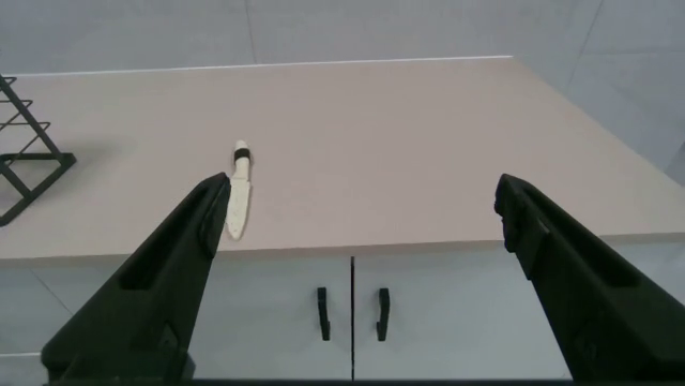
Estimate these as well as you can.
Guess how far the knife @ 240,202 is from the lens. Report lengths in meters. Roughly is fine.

0.43 meters

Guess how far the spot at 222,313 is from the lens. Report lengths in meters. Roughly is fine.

0.48 meters

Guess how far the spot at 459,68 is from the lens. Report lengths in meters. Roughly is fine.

0.76 meters

